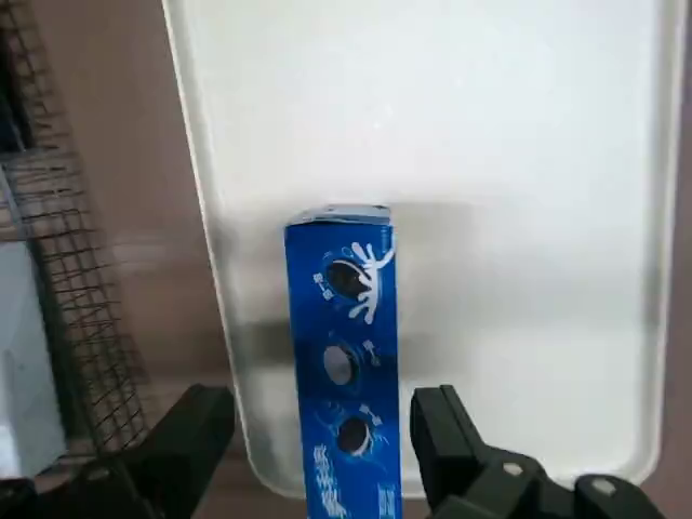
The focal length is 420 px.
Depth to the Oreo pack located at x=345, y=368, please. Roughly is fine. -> 21 cm
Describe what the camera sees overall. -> A shallow white tray lies on a brownish surface, with a narrow blue box printed with round pictures and a white splash resting in it. Two black gripper fingers reach in from the bottom of the view on either side of the box. On the left is a dark wire mesh basket with a pale object in it.
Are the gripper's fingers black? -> Yes, they are black.
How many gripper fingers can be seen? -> Two.
